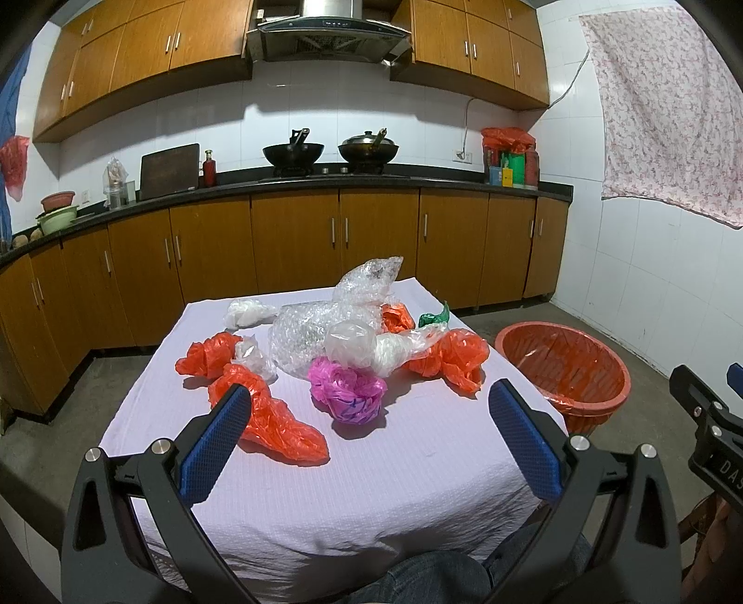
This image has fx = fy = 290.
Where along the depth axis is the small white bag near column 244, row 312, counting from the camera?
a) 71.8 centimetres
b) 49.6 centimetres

b

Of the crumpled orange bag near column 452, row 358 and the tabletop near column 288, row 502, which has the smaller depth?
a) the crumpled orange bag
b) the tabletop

b

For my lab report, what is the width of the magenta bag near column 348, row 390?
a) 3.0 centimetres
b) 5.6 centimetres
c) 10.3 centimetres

b

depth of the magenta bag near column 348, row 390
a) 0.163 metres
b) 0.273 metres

b

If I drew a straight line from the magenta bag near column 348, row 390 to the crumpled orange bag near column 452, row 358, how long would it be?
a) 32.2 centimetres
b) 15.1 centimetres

b

